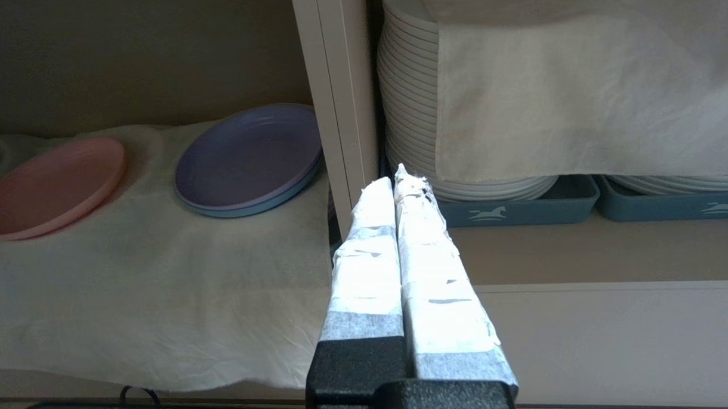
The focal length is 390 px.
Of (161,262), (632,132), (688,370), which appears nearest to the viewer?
(632,132)

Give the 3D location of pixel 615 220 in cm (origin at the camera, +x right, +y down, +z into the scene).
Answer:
(28.0, 1.8, 42.5)

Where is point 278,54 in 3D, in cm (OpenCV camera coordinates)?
(-12.7, -22.1, 56.6)

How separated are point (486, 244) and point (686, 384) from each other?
352 millimetres

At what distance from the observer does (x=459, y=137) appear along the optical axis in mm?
356

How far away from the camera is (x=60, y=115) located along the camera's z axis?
0.673 meters

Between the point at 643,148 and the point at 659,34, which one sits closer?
the point at 659,34

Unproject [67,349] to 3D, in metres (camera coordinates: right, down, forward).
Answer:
(-0.396, 0.194, 0.501)

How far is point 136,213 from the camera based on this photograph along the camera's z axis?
0.446 m

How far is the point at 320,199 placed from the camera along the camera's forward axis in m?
0.419

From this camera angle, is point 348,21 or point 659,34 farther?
point 659,34

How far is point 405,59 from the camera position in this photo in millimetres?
343

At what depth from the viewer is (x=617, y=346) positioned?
443mm

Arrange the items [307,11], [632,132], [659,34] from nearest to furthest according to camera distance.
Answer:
1. [307,11]
2. [659,34]
3. [632,132]

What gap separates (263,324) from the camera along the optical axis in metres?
0.446

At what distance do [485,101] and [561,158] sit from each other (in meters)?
0.109

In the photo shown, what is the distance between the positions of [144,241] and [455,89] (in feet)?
1.217

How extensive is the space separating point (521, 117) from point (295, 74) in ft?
1.193

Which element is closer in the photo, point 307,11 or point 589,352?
point 307,11

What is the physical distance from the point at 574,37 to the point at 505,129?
89mm

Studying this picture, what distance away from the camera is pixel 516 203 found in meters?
0.413

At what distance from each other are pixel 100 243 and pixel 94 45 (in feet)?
1.103

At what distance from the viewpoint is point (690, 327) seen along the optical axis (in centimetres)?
40.9
